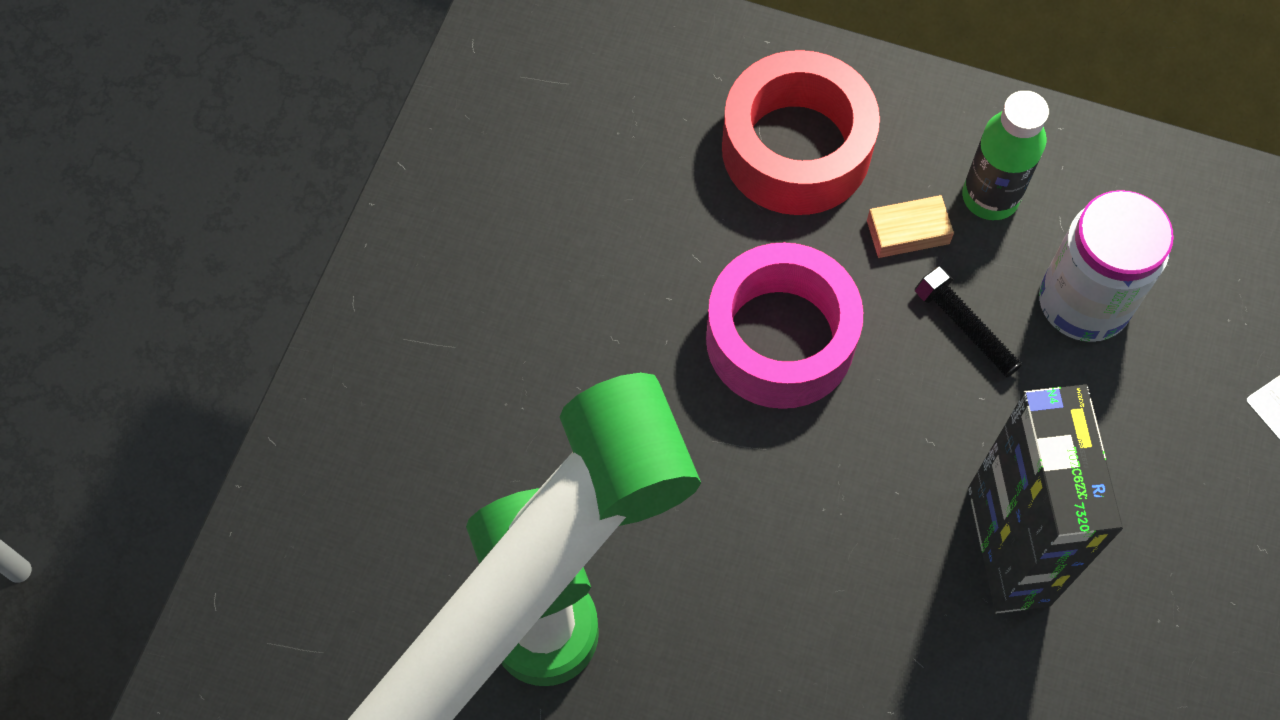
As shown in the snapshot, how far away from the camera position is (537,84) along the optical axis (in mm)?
1263

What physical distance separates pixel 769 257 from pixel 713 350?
0.077 m

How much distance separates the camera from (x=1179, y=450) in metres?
1.145

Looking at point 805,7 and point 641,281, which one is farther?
point 805,7

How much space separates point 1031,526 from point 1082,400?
0.084 m

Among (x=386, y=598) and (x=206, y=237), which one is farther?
(x=206, y=237)

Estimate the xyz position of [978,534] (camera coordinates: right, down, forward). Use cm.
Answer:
(23.3, 12.0, 112.0)

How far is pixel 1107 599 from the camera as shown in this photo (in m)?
1.103

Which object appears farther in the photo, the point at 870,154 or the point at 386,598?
the point at 870,154

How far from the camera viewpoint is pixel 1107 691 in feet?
3.540

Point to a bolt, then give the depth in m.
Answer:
(966,319), 1.165 m

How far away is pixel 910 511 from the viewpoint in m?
1.128

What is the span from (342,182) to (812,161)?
3.356 feet

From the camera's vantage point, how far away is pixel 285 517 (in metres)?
1.126

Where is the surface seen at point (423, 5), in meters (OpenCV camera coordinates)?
(-0.290, -0.475, 2.173)

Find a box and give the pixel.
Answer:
[1043,499]

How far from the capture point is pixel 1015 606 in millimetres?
1087

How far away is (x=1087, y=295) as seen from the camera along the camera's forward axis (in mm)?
1113

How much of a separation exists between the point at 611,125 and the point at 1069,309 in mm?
371
